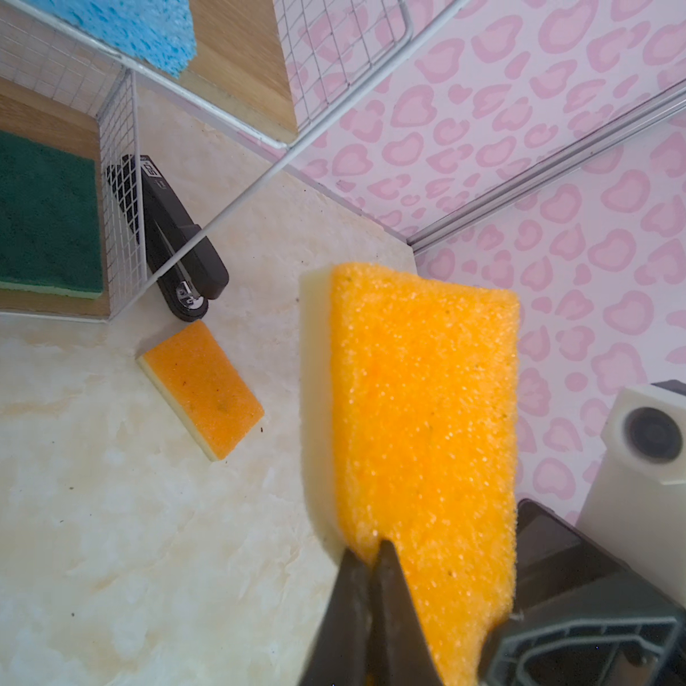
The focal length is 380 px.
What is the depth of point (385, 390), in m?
0.092
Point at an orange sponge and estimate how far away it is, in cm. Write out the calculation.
Location: (188, 367)
Edges: (168, 339), (242, 438)
Apparent size = √((242 - 168)² + (438 - 339)²) = 124 px
True size ≈ 11.4 cm
Depth = focal length × true size / apparent size = 380 × 11.4 / 124 = 34.9 cm
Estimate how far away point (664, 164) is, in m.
0.644
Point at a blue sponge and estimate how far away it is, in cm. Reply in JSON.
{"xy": [147, 27], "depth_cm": 12.5}
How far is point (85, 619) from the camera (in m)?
0.272
